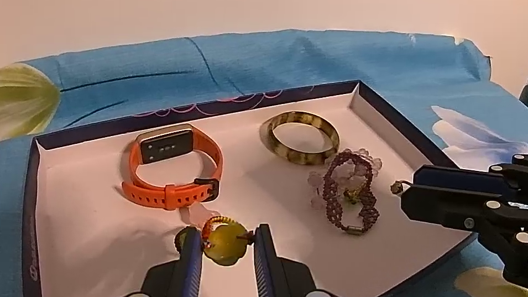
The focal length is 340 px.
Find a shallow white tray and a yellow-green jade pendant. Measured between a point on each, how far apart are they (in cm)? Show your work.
Shallow white tray: at (67, 214), depth ~ 20.7 cm
Yellow-green jade pendant: at (222, 244), depth ~ 12.4 cm
Difference across the image ~ 10.4 cm
Depth difference = 20.7 - 12.4 = 8.3 cm
Distance = sqrt(difference across the image**2 + depth difference**2) = sqrt(10.4**2 + 8.3**2) = 13.3 cm
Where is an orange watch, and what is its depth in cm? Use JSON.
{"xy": [174, 170], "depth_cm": 24.7}
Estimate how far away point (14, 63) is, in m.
0.281
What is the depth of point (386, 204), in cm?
23.2
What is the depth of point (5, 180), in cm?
22.2
